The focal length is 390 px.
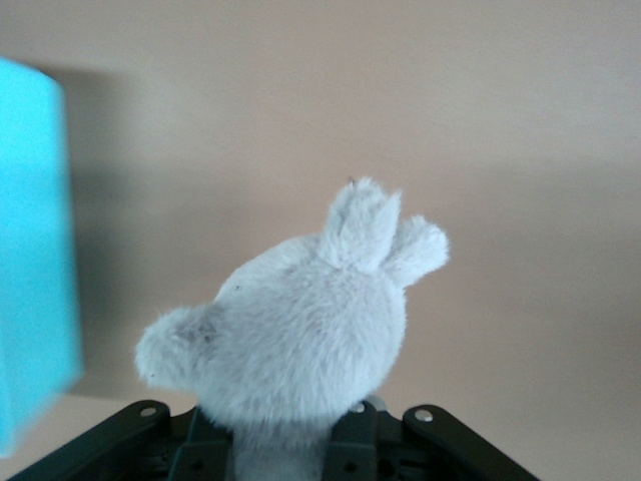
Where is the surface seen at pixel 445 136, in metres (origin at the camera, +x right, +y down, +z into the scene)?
(0.103, -0.092, 0.329)

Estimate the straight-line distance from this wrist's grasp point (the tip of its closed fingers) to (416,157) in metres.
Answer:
0.237

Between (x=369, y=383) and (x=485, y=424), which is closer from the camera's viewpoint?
(x=369, y=383)

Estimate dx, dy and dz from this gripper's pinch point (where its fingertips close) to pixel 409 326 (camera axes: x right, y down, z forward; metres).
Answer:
(0.093, 0.016, 0.211)

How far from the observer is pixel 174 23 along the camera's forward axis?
0.318m

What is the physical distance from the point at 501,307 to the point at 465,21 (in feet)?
0.820

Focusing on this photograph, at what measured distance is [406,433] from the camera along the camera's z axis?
0.338 feet

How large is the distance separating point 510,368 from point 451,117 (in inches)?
9.76

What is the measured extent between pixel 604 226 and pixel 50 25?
506 millimetres

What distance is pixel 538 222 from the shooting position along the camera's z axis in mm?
344

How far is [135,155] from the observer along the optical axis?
1.137ft

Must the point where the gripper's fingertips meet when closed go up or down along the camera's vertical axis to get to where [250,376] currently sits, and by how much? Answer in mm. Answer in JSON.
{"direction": "up", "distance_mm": 28}

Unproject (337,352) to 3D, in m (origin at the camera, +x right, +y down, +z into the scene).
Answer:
(0.004, 0.029, 0.106)

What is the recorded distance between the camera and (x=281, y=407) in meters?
0.100

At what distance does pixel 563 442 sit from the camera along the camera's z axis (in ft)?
1.312

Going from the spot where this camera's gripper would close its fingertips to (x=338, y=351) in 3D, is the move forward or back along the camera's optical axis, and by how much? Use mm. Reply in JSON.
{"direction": "back", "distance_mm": 58}

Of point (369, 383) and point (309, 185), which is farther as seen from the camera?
point (309, 185)

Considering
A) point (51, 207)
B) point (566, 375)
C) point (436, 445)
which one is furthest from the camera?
point (566, 375)

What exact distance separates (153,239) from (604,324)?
43.4 centimetres

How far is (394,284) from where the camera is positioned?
4.97 inches

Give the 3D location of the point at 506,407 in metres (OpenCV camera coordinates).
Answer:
(0.186, 0.166, 0.393)

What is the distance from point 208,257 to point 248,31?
19.9 centimetres

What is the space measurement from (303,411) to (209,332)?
0.033m

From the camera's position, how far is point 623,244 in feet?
1.130

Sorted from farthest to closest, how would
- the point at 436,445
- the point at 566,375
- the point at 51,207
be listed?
the point at 566,375, the point at 51,207, the point at 436,445

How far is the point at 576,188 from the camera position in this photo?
1.096 ft

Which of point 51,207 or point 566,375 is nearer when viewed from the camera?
point 51,207
